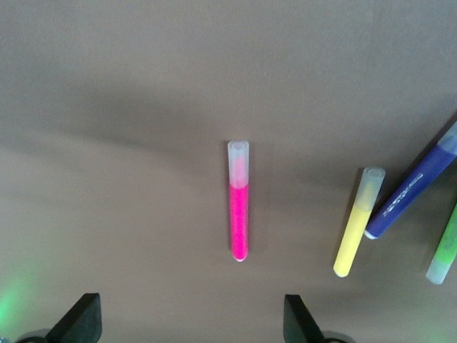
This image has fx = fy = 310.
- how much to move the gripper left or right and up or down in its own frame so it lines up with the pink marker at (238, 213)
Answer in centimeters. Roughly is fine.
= right by 3; up by 4
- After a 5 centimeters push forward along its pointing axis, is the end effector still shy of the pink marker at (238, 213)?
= Yes
